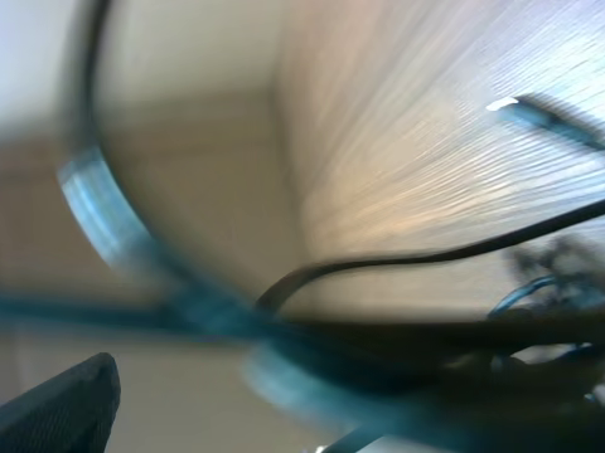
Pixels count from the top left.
How far away from the viewer does the point at column 44, row 359 sit (meters)? Round it. about 0.82 m
Checking: how far is the point at column 212, row 152 from my camera right now (meters)? Round it. about 0.87 m
The point at column 371, row 268 and the point at column 154, row 204: which one is nearer to the camera? the point at column 371, row 268
Compute the depth difference, the point at column 329, row 107 minus the point at column 395, row 194. Answer in meters. Round it. about 0.14 m
How far from the camera would you say the point at column 511, row 66 is (meters)? Round it. about 0.23 m
Now find how far the point at column 511, row 66 is from the point at column 44, row 359. Answer in meters. Round it. about 0.93 m
